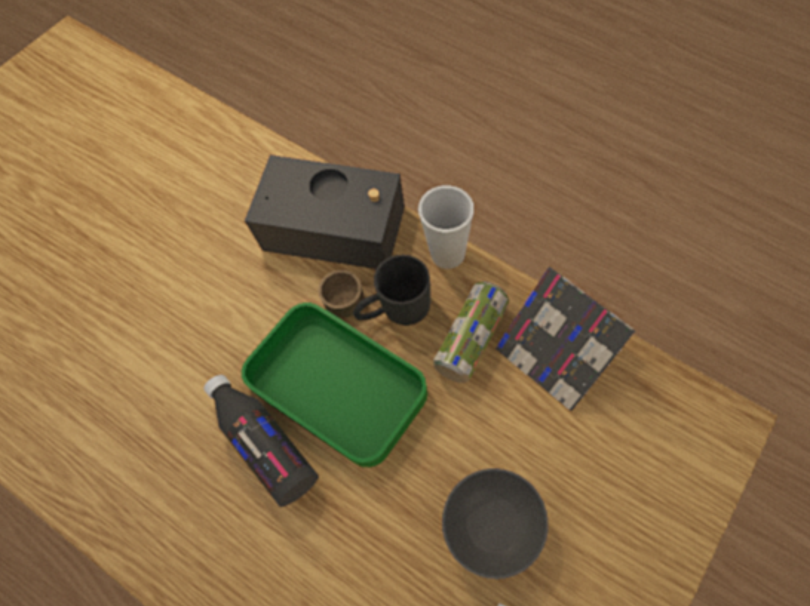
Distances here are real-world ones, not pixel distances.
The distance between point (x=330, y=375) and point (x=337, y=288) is 5.2 inches.
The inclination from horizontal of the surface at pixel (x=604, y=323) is 48 deg.
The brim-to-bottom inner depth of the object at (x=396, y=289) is 2.6 inches.
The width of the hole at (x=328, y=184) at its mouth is 2.1 inches.
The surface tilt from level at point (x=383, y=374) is 0 deg.
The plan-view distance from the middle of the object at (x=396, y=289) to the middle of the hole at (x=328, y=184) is 7.2 inches.
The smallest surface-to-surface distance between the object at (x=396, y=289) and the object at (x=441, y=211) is 1.2 inches.
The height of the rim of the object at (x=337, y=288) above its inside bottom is 1.2 inches.
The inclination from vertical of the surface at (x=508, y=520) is 89 deg.
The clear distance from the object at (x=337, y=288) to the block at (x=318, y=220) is 1.0 inches.
